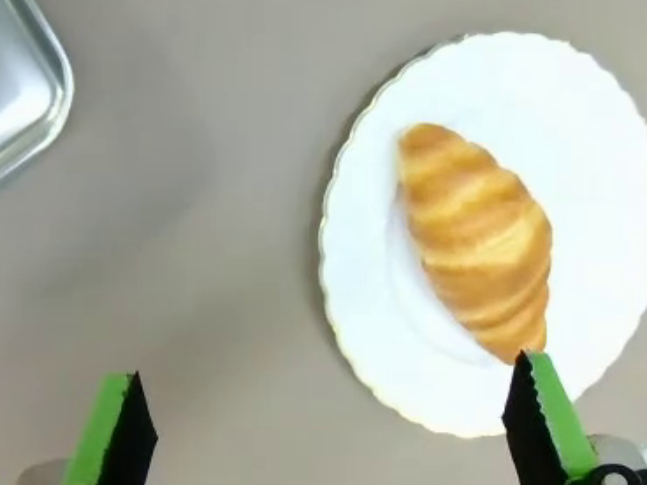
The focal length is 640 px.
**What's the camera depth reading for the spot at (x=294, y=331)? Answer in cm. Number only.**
32.6

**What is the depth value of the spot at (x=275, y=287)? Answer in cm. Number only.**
31.9

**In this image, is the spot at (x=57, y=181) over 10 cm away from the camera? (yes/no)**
Yes

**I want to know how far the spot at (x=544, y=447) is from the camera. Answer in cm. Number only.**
11.1

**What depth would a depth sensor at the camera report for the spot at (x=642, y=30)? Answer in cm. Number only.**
35.8

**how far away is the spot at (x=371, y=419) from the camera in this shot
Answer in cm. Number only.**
34.7

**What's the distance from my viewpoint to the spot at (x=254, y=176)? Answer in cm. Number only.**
30.7

